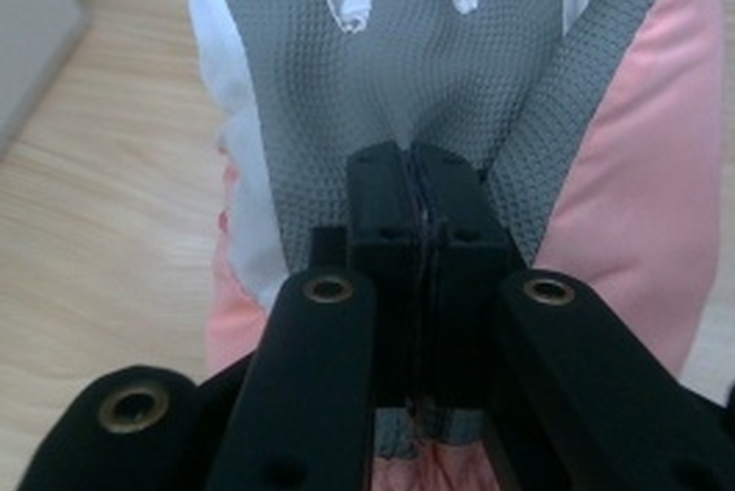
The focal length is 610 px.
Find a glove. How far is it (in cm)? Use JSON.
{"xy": [497, 31], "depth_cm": 13.5}
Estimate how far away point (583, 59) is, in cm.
12.3
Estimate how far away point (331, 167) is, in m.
0.117
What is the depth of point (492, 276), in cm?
7.7
